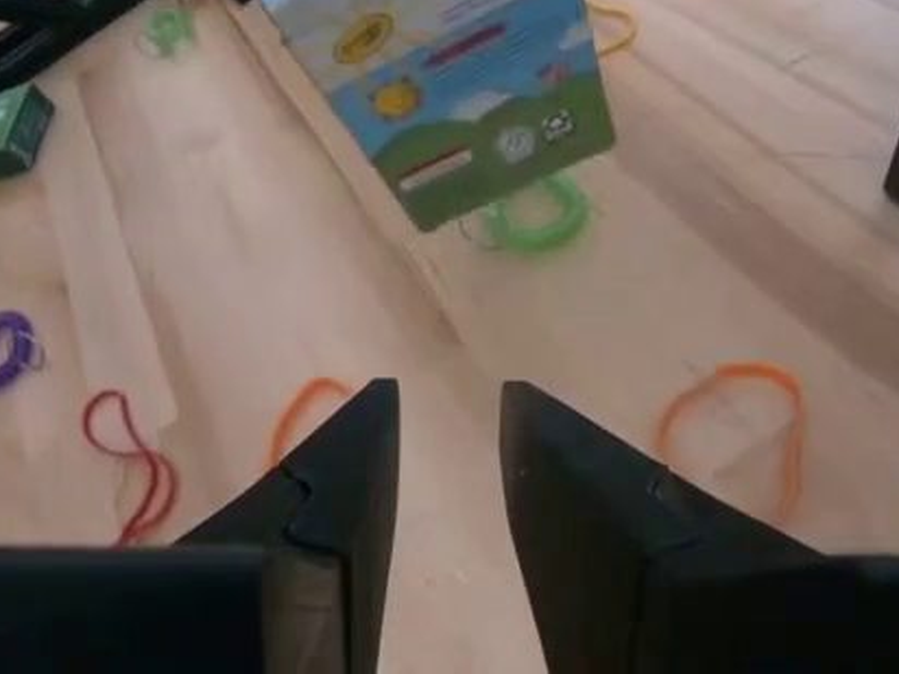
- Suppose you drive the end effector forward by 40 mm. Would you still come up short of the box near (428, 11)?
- Yes
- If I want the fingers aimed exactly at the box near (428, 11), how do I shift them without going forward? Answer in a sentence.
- Correction is 2 mm left and 58 mm up.
